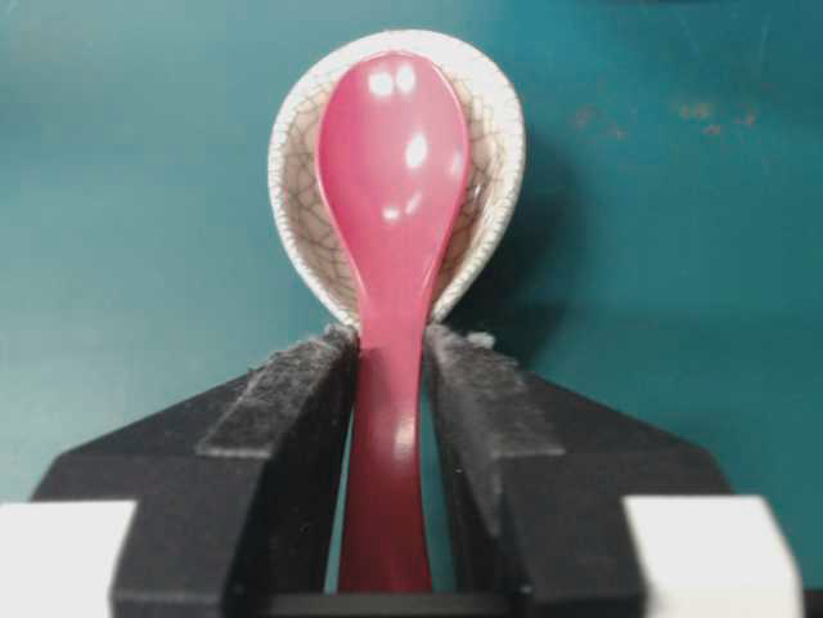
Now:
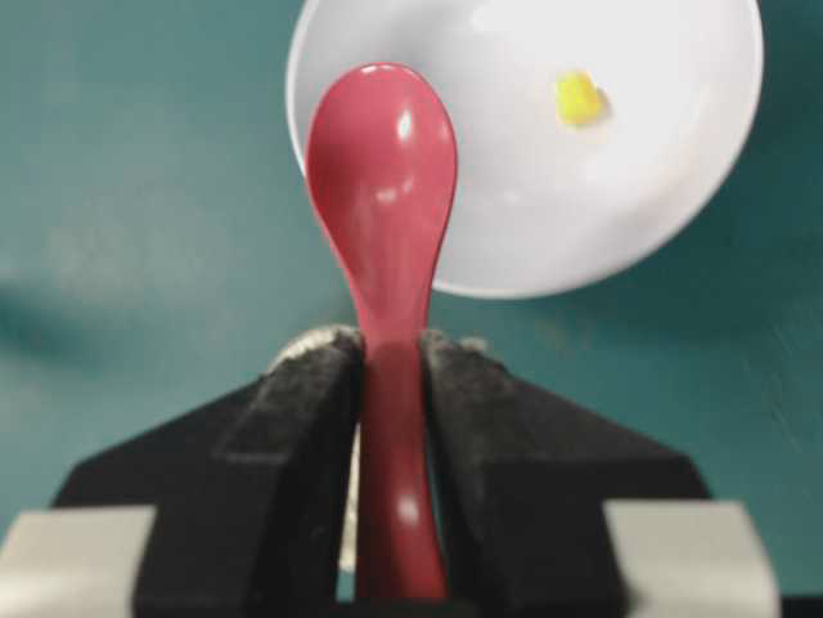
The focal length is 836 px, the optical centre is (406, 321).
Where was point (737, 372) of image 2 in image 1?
out of view
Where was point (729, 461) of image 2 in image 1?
out of view
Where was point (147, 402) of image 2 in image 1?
[91, 168]
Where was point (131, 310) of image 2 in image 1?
[101, 69]
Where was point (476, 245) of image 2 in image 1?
out of view
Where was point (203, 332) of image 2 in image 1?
[198, 95]
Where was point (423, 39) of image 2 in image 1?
out of view
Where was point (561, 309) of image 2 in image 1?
[709, 87]
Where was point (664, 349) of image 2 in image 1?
out of view
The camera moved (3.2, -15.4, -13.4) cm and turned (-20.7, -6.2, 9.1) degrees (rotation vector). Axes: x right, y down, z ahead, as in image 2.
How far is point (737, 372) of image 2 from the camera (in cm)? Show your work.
Match in image 1: out of view, so can't triangulate
Depth ≈ 30.2 cm
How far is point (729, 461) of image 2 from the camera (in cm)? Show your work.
Match in image 1: out of view, so can't triangulate
Depth ≈ 29.9 cm
